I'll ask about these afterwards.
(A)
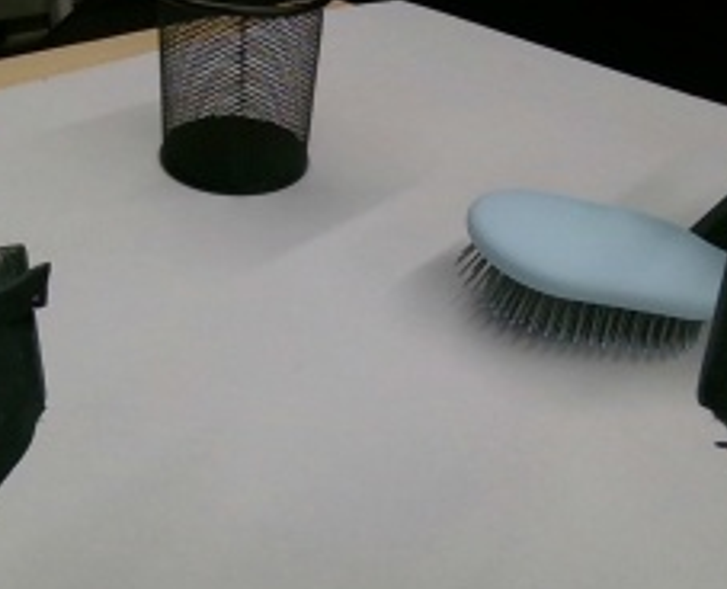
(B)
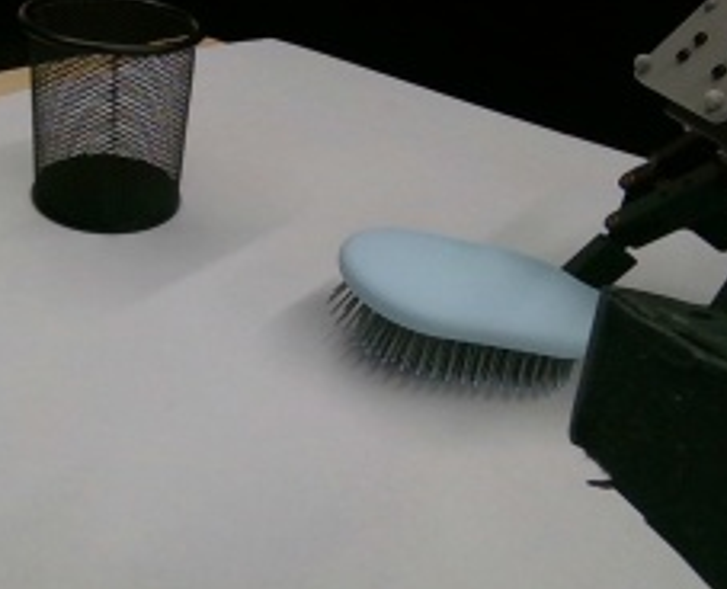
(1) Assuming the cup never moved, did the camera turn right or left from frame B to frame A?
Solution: left
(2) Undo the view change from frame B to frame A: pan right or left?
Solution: right
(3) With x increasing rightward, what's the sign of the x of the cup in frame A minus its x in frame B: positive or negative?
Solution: positive
